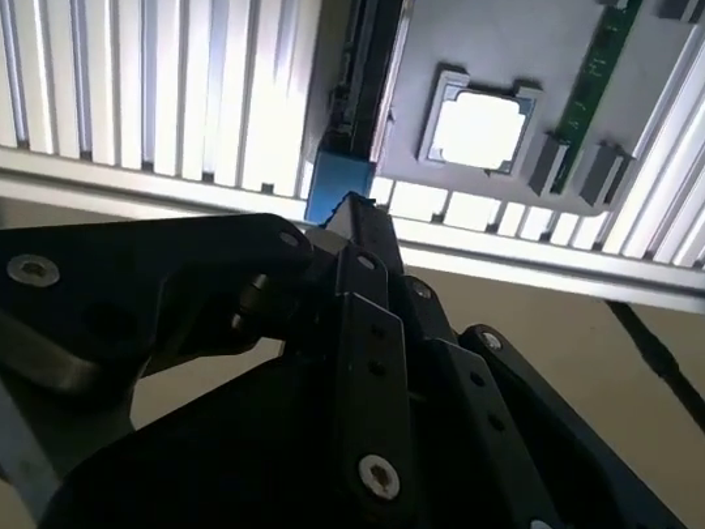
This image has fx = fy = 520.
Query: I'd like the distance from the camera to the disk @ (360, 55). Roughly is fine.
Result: I'd estimate 0.16 m.
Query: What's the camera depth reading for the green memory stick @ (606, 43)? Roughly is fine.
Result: Close to 0.28 m.
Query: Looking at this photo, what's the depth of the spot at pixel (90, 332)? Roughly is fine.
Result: Somewhere near 0.07 m.
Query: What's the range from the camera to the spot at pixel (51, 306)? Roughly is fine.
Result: 0.07 m, roughly.
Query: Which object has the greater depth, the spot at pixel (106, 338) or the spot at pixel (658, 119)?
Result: the spot at pixel (658, 119)
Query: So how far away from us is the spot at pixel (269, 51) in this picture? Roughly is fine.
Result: It's about 0.30 m away.
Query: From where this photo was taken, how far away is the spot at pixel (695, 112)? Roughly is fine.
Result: Close to 0.32 m.
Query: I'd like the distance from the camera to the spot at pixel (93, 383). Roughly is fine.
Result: I'd estimate 0.06 m.
